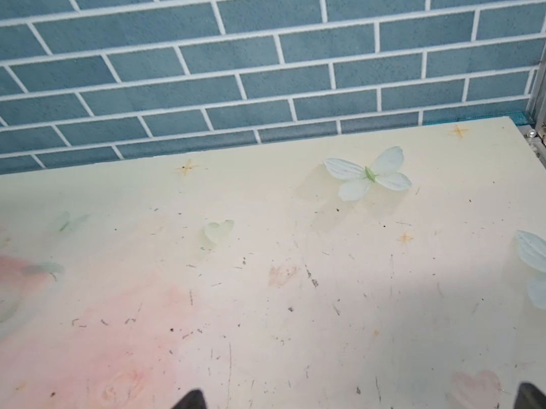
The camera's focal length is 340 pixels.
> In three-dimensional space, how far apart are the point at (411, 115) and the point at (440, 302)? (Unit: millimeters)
about 294 mm
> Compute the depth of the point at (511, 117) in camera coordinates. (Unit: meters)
about 0.437 m
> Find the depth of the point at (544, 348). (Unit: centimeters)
about 22.7 cm
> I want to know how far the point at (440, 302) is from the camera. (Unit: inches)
about 10.9 in
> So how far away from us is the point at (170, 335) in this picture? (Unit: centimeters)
about 33.2 cm
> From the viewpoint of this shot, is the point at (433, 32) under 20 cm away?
no
